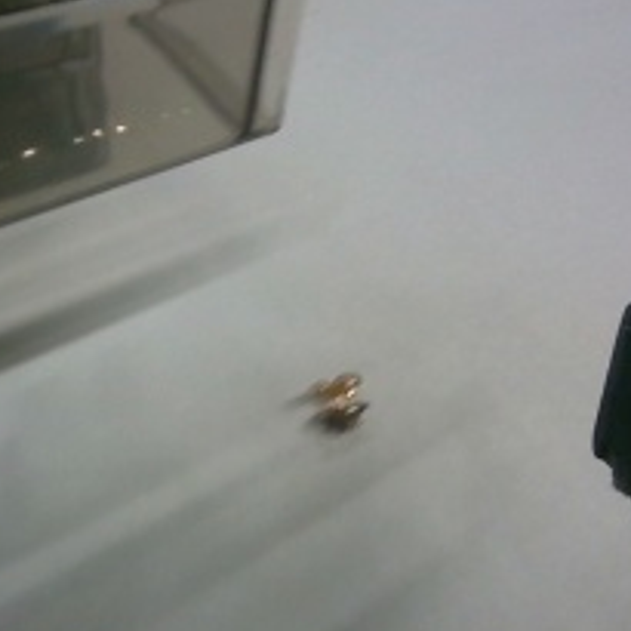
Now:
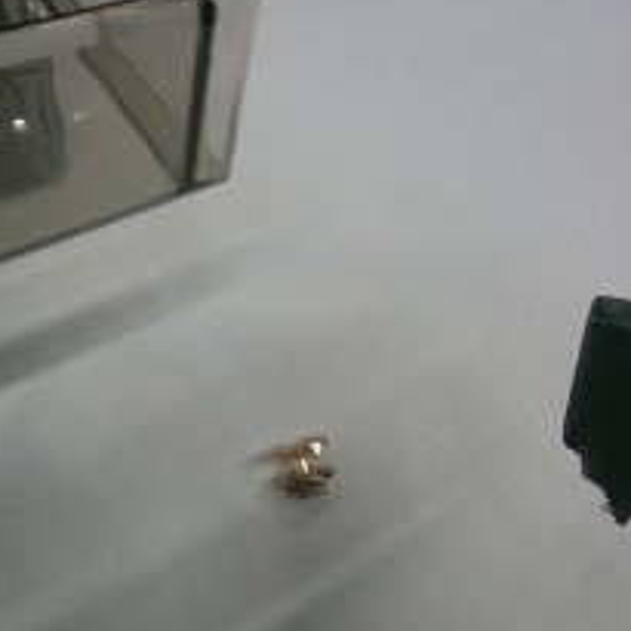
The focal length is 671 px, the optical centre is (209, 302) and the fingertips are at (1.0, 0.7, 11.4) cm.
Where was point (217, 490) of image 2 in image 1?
[261, 426]
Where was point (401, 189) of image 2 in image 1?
[417, 172]
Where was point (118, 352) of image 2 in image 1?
[164, 314]
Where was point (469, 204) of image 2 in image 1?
[479, 188]
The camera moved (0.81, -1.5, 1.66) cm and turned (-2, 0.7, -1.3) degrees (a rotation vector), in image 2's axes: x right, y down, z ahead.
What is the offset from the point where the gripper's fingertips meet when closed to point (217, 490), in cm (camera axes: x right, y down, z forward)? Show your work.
Match in image 1: (261, 426)
Lens distortion: small
Corrected for the turn = (261, 426) rotated by (2, -0.7, 1.3) degrees = (250, 403)
Shift in y = 403 - 490 = -87 px
Pixels from centre = 403 - 302 = 101 px
Depth = (focal length × move down - pixels from centre × move ahead) / shift = (671 × (-1.5) - 101 × 1.66) / (-87) = (-1006.5 - 167.66) / (-87) = -1174.16 / (-87) = 13.5 cm
Right of the camera = (x - centre x) × depth / focal length = (217 - 209) × 13.5 / 671 = 0.2 cm
Down from the camera = (y - centre y) × depth / focal length = (490 - 302) × 13.5 / 671 = 3.8 cm
Offset = (right, down, depth) - fingertips = (0.2, 3.8, 13.5) - (1.0, 0.7, 11.4) = (-0.8, 3.1, 2.1) cm
Between the fingers? no
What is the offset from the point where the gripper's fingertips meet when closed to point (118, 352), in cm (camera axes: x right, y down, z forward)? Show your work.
Match in image 1: (164, 314)
Lens distortion: small
Corrected for the turn = (164, 314) rotated by (2, -0.7, 1.3) degrees = (156, 289)
Shift in y = 289 - 352 = -63 px
Pixels from centre = 289 - 302 = -13 px
Depth = (focal length × move down - pixels from centre × move ahead) / shift = (671 × (-1.5) - (-13) × 1.66) / (-63) = (-1006.5 - (-21.58)) / (-63) = -984.92 / (-63) = 15.6 cm
Right of the camera = (x - centre x) × depth / focal length = (118 - 209) × 15.6 / 671 = -2.1 cm
Down from the camera = (y - centre y) × depth / focal length = (352 - 302) × 15.6 / 671 = 1.2 cm
Offset = (right, down, depth) - fingertips = (-2.1, 1.2, 15.6) - (1.0, 0.7, 11.4) = (-3.1, 0.5, 4.2) cm
Between the fingers? no
